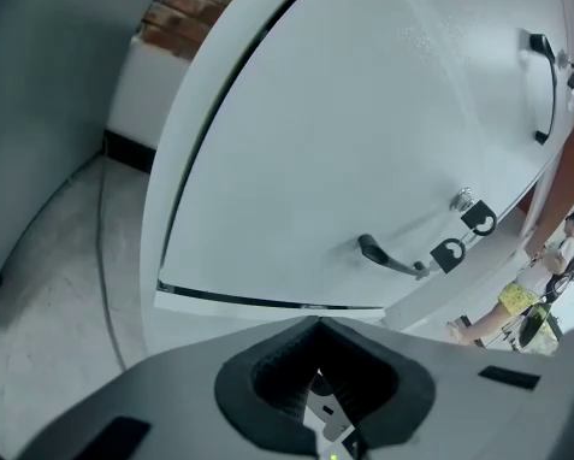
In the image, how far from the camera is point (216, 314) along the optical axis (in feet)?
0.434

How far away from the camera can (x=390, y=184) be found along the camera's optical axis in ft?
0.263

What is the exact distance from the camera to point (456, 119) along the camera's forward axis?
0.057m

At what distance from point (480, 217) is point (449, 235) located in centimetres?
5.7

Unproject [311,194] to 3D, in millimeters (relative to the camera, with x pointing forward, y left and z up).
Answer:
(77, -10, 16)

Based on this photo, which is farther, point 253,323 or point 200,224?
point 253,323

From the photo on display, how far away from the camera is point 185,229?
79 millimetres

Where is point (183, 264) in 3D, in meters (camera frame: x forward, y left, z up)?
(0.094, 0.057, -0.019)

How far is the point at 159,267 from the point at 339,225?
10.4cm

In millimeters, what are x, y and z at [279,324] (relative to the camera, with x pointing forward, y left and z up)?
(96, 5, -53)

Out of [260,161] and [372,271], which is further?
[372,271]

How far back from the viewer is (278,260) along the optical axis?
0.105m

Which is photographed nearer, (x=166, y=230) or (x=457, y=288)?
(x=166, y=230)

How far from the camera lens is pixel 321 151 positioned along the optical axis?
64 mm

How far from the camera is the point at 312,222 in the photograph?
89mm

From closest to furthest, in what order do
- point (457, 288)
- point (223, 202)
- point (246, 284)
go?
point (223, 202) → point (246, 284) → point (457, 288)

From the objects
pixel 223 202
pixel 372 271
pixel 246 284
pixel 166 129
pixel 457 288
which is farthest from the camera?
pixel 457 288

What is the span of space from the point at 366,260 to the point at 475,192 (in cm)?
10.8

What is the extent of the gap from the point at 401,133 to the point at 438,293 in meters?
0.763

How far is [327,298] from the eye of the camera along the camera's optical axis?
159 millimetres

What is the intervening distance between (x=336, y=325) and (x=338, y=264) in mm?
43

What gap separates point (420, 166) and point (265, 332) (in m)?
0.117

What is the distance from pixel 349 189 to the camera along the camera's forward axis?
0.079 metres
